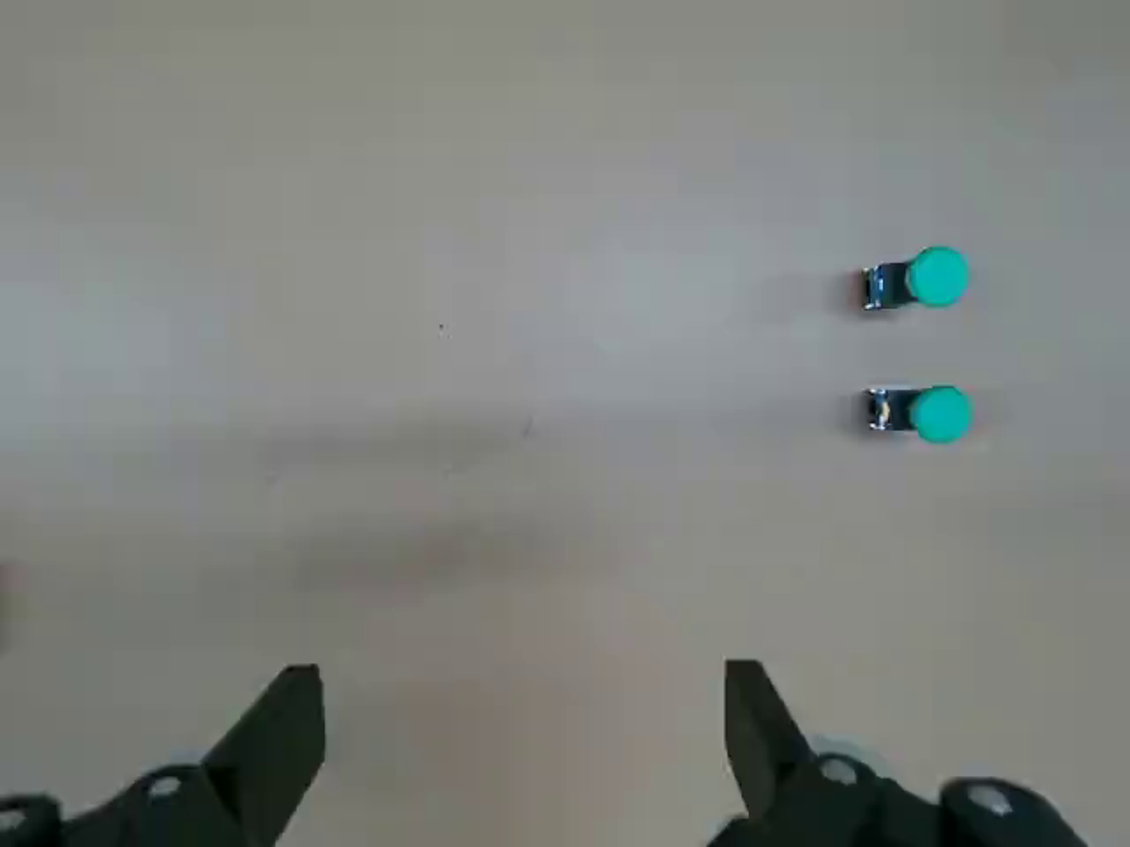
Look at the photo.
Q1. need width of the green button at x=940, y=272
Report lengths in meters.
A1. ~0.037 m

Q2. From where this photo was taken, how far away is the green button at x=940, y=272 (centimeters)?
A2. ~42.6 cm

